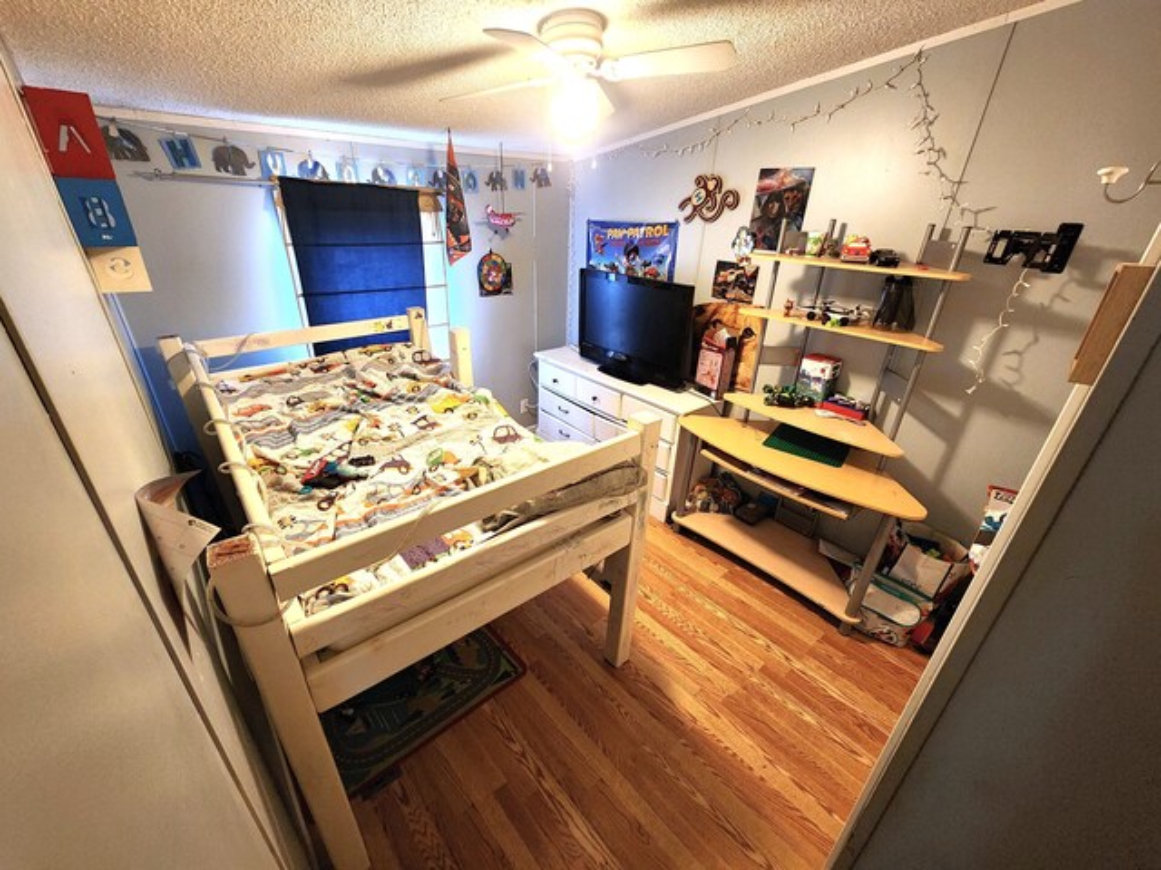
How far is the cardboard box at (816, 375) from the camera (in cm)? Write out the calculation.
Opposite edges: (817, 353), (817, 402)
True size ≈ 24.6 cm
Size in the image = 402 − 353 = 49 px
Focal length ≈ 460 px
Distance from the camera = focal length × true size / size in the image = 460 × 24.6 / 49 = 230.9 cm
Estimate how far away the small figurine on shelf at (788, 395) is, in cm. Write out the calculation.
Opposite edges: (763, 398), (814, 399)
True size ≈ 25.8 cm
Size in the image = √((814 − 763)² + (399 − 398)²) = 51 px
Distance from the camera = focal length × true size / size in the image = 460 × 25.8 / 51 = 232.7 cm
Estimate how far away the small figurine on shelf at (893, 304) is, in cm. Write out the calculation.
Opposite edges: (893, 276), (893, 330)
True size ≈ 23.7 cm
Size in the image = 330 − 276 = 54 px
Distance from the camera = focal length × true size / size in the image = 460 × 23.7 / 54 = 201.9 cm
